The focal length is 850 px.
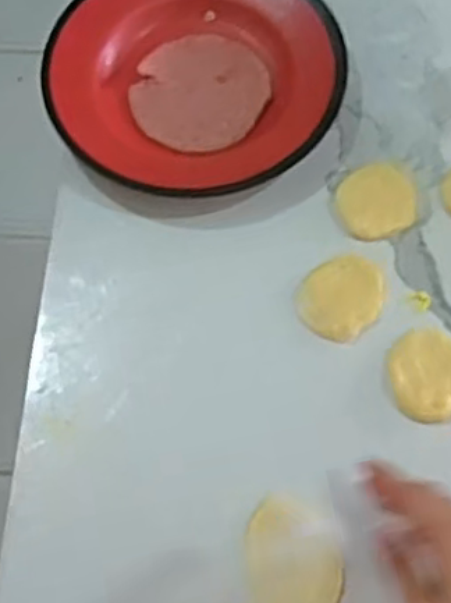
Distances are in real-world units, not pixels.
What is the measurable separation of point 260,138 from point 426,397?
213 mm

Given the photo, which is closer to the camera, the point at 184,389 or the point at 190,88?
the point at 184,389

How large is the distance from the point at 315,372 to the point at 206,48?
260mm

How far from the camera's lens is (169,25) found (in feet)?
2.005

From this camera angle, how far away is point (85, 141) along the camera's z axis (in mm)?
596

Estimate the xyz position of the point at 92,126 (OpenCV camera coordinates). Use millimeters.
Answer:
(-95, -126, 602)

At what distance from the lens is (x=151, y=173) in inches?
23.39

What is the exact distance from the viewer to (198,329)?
0.552 m

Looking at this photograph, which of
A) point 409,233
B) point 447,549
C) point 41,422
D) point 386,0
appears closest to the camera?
point 447,549

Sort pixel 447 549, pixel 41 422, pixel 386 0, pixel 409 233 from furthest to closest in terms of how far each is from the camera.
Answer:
pixel 386 0
pixel 409 233
pixel 41 422
pixel 447 549

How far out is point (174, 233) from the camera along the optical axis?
22.61 inches

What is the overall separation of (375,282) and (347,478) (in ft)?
0.412

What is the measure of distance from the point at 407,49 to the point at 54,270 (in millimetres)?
313

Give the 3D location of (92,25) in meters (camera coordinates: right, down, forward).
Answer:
(-0.098, -0.202, 0.611)

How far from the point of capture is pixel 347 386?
0.535m

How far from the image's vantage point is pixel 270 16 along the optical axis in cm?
61.6

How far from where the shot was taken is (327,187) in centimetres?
58.6

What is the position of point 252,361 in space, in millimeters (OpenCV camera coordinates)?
(17, 37, 545)

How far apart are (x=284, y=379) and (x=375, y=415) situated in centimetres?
5.9

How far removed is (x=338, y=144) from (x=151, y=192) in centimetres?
13.8

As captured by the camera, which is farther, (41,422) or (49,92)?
(49,92)

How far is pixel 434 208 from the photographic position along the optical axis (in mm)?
580
